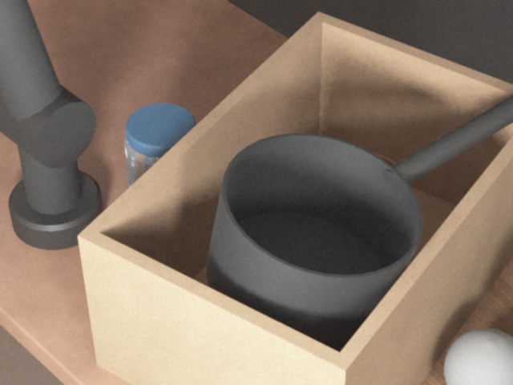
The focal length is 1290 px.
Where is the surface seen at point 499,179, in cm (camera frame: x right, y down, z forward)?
(21.3, -1.2, 112.9)

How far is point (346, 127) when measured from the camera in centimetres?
135.9

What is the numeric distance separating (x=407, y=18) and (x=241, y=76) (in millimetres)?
278

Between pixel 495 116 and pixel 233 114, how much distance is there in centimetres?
24.0

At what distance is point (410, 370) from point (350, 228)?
0.14 metres

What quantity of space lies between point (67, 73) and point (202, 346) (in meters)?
0.55

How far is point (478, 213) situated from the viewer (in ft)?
3.65

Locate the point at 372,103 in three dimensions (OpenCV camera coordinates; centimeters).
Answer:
(11.8, -9.1, 131.6)

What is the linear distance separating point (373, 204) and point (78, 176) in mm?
317

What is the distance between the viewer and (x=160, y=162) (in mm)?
1138

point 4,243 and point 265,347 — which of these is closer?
point 265,347

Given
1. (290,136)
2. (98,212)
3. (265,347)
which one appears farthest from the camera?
(98,212)

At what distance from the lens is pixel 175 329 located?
107.2cm

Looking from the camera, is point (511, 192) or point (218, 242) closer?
point (218, 242)

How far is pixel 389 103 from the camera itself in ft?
4.27

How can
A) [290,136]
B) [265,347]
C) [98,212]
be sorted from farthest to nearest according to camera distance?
[98,212] → [290,136] → [265,347]

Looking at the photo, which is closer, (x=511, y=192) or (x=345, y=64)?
(x=511, y=192)

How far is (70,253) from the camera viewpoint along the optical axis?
129.4cm

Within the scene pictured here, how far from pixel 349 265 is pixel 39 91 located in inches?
12.74

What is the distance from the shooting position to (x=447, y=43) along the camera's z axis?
162.3 centimetres

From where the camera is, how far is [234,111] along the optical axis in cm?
120.1

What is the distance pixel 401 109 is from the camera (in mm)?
1297

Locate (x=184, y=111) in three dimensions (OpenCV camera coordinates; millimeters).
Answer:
(-69, -79, 1244)
